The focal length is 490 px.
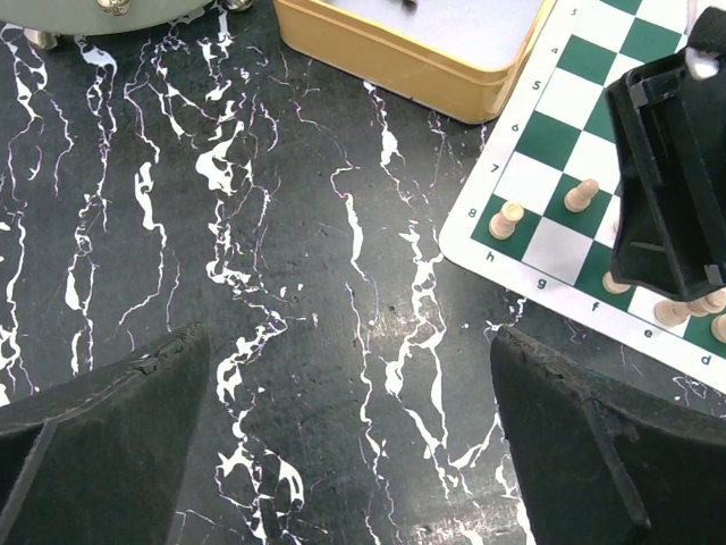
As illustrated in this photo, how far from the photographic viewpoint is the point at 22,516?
6.5cm

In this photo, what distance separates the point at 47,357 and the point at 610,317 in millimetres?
371

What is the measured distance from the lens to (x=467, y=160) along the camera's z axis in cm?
34.9

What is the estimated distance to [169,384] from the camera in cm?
11.7

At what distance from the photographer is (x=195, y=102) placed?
1.203 feet

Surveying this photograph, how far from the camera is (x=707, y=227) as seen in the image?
193mm

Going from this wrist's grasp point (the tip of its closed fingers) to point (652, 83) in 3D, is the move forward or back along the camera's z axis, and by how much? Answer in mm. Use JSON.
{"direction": "forward", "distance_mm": 39}

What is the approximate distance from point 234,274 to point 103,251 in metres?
0.10

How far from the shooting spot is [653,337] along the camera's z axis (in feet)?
1.03

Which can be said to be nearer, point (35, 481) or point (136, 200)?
point (35, 481)

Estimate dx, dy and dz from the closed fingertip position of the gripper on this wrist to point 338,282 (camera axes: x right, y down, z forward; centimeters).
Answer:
(-1.2, -1.3, 17.9)

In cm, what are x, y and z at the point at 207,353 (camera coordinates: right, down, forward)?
(-4.8, 2.5, 15.0)

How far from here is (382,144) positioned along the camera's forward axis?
354mm

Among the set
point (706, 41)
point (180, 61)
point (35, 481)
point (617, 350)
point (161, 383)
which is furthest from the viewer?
point (180, 61)

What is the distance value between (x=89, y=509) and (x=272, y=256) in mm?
259

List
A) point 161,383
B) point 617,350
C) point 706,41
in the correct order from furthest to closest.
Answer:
point 617,350 > point 706,41 > point 161,383

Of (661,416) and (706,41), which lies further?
(706,41)

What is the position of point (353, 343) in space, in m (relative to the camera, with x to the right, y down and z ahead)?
(-0.006, 0.046, 0.318)

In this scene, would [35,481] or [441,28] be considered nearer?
[35,481]

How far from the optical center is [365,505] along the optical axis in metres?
0.29

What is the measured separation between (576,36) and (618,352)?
0.775 feet

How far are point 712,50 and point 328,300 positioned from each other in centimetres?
23.3

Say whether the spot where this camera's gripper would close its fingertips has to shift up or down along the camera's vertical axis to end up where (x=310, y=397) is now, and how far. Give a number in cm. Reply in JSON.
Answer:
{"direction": "down", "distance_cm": 6.0}

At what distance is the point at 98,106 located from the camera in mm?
368

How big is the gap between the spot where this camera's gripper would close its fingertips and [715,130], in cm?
16.0

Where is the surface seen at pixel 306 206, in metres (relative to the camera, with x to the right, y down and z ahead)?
(-0.039, -0.046, 0.343)

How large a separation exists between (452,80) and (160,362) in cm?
27.4
